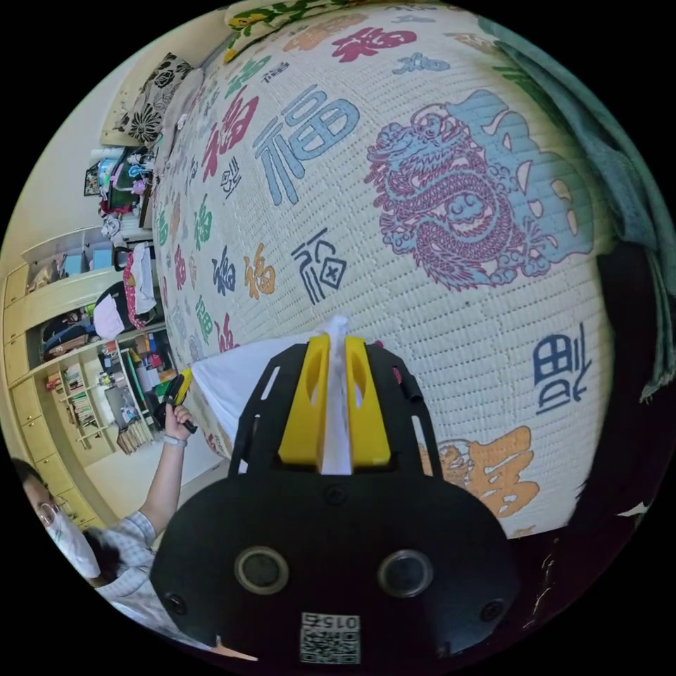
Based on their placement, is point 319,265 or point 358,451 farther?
point 319,265

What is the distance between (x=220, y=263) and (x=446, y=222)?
0.323 meters

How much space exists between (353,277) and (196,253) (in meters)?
0.390

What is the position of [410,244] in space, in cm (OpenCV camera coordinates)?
(5.3, -7.3, 12.9)

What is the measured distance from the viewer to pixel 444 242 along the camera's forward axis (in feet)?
0.380

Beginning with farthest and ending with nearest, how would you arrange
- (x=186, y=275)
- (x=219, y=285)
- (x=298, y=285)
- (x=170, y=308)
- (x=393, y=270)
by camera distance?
(x=170, y=308) → (x=186, y=275) → (x=219, y=285) → (x=298, y=285) → (x=393, y=270)

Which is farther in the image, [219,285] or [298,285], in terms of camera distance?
[219,285]

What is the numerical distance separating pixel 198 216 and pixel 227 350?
0.966 ft

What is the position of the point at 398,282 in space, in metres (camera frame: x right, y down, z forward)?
(0.046, -0.048, 0.144)

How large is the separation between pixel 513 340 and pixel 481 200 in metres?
0.099

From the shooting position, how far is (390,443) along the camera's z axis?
0.204 feet

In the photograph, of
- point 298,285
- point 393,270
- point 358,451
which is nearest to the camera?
point 358,451

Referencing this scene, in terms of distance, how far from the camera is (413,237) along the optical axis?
0.127 m

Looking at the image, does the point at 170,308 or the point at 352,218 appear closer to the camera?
the point at 352,218

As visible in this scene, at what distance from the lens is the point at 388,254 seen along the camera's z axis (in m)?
0.141

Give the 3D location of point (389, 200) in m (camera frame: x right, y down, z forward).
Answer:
(0.038, -0.110, 0.126)

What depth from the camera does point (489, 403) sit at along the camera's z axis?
0.416 ft

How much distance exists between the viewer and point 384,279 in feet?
0.488

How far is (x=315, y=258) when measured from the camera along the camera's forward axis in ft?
0.581

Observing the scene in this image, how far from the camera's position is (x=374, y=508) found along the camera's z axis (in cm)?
4.1

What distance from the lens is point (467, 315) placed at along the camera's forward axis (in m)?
0.122

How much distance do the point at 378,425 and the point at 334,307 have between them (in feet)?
0.433

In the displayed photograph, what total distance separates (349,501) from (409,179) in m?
0.184
